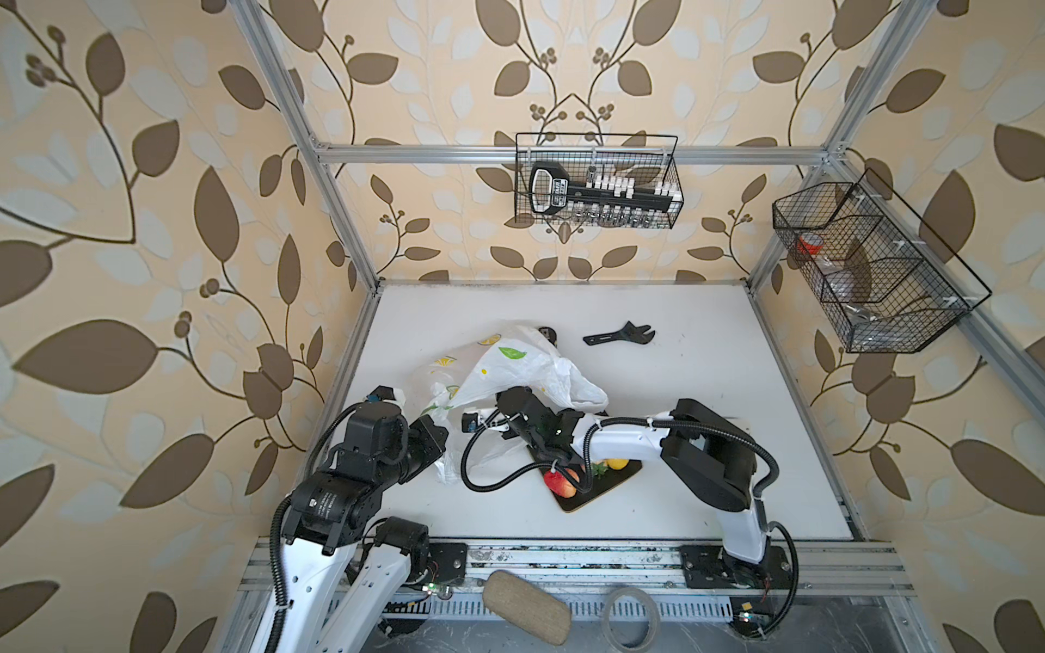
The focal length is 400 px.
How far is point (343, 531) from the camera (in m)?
0.434
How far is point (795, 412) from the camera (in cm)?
96.1
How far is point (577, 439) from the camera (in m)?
0.634
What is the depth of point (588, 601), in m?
0.718
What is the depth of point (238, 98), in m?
0.733
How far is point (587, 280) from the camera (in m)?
1.273
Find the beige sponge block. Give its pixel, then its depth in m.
(514, 598), 0.689 m
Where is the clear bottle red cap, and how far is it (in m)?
(857, 314), 0.733 m
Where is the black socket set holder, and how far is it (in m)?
(552, 188), 0.856 m
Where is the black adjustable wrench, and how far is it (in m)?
(641, 334), 1.095 m
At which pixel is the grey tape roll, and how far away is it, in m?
(651, 608), 0.722 m
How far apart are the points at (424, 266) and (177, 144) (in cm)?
64.7
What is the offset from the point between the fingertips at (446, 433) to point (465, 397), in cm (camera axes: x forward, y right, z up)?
4.7, 2.5, 5.5
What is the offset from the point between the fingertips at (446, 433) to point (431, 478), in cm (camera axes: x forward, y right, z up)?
-6.2, -0.9, -5.5
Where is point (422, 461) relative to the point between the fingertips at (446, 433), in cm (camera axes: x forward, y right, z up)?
-10.8, -1.1, -1.3
